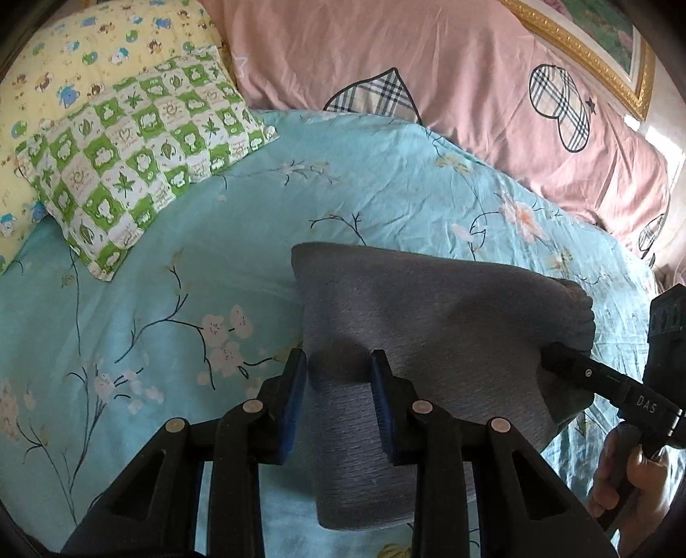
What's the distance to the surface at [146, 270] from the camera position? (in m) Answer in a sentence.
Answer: From the viewpoint of this photo, the surface at [146, 270] is 0.226 meters away.
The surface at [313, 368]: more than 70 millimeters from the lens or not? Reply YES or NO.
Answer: YES
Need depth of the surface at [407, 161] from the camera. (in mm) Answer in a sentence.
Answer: From where the picture was taken, the surface at [407, 161] is about 398 millimeters away.
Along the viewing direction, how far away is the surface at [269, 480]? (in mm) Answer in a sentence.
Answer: The estimated depth of the surface at [269, 480] from the camera is 137 millimeters.
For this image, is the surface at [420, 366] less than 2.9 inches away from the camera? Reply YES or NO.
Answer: NO
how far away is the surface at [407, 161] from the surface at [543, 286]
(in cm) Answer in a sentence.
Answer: The surface at [407, 161] lies at a distance from the surface at [543, 286] of about 33.2 centimeters.
